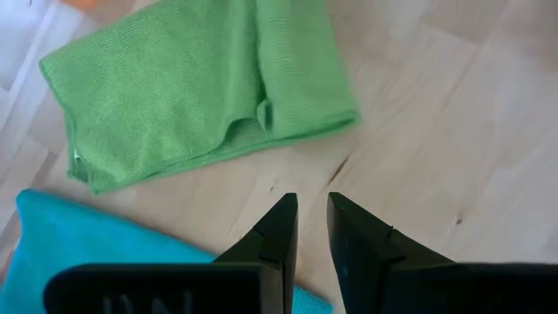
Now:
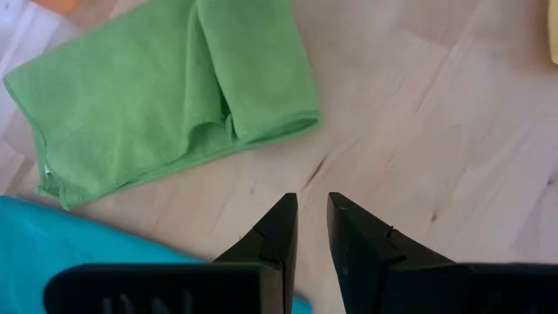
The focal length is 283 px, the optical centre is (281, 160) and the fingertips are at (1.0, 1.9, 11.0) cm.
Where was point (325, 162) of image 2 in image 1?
[349, 160]
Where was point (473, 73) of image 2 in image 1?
[503, 71]
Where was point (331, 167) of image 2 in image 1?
[355, 166]
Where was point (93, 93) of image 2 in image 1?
[125, 82]
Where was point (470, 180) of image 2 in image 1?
[498, 182]
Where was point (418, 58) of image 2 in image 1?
[446, 55]
